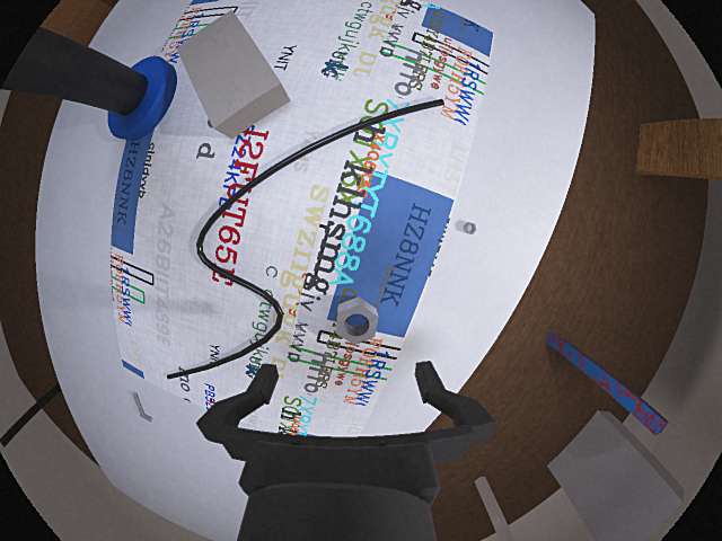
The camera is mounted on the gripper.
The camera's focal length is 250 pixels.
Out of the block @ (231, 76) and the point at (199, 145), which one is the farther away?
The point at (199, 145).
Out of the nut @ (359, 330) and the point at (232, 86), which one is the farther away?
The nut @ (359, 330).
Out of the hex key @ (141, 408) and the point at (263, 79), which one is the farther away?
The hex key @ (141, 408).
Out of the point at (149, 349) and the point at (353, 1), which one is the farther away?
The point at (149, 349).
